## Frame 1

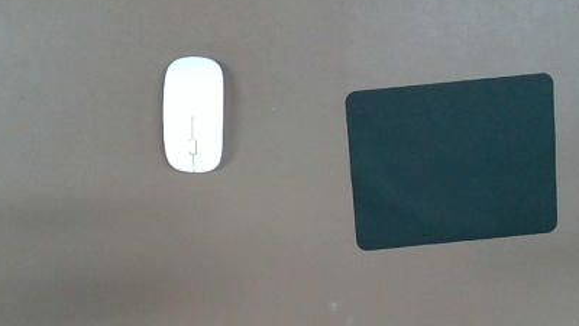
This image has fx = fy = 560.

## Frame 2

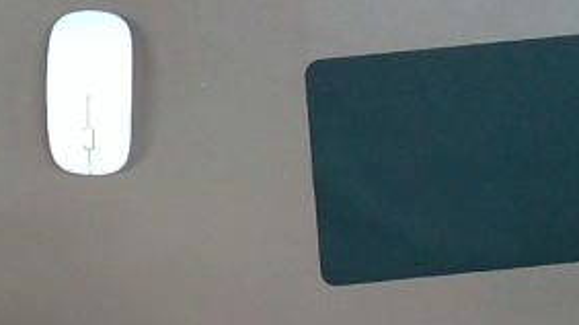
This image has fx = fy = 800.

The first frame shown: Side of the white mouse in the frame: left.
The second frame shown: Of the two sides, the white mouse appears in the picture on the left.
